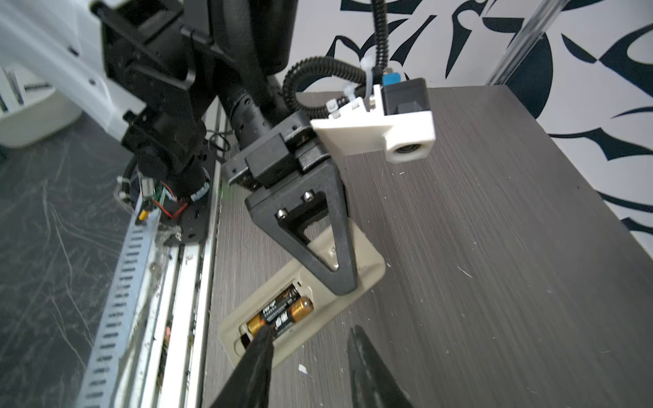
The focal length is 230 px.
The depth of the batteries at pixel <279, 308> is 16.2 cm.
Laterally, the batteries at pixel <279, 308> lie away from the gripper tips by 2.1 cm left.
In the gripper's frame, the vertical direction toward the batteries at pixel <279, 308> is down.
